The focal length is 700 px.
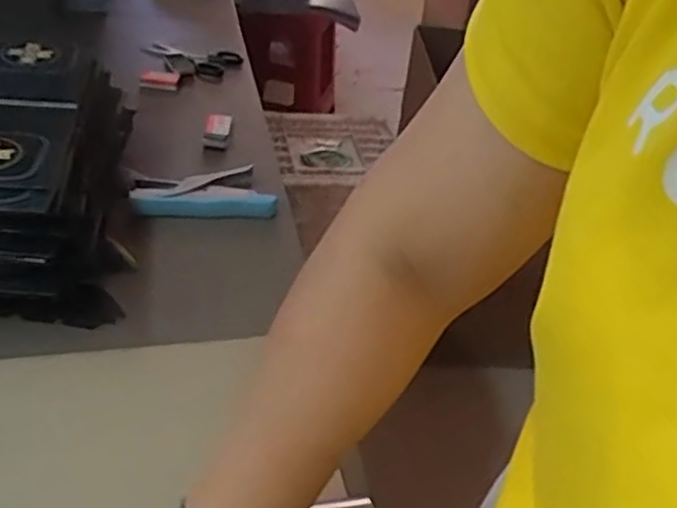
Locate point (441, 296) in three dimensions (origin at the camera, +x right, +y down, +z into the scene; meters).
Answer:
(0.053, 0.022, 0.363)

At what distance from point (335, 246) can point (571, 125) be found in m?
0.141

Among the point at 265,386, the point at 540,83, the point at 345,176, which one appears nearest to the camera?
the point at 540,83

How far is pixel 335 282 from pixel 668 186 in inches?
7.50

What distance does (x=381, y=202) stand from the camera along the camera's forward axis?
351mm

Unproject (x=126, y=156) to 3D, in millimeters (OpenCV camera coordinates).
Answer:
(-237, -109, 784)

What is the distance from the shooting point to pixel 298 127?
142.9 cm

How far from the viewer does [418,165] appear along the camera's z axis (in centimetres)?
33.9

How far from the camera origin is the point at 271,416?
36.3 centimetres

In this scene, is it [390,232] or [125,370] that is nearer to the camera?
[390,232]

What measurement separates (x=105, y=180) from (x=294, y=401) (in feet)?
1.364

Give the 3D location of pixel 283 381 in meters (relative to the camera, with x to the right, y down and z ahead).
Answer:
(-0.028, 0.065, 0.359)

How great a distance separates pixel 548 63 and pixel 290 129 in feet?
3.864

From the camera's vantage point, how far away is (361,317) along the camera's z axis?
0.362 metres

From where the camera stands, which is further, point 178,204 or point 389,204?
point 178,204

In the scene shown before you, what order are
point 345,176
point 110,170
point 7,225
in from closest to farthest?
point 7,225
point 110,170
point 345,176

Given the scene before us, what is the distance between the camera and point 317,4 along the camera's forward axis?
2022mm

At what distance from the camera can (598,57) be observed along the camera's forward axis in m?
0.249

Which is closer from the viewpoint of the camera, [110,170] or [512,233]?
[512,233]

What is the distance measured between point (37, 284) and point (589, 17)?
0.468 m

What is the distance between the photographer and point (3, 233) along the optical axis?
1.795ft

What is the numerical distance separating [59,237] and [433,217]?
1.142ft

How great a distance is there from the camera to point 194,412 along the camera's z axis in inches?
22.64
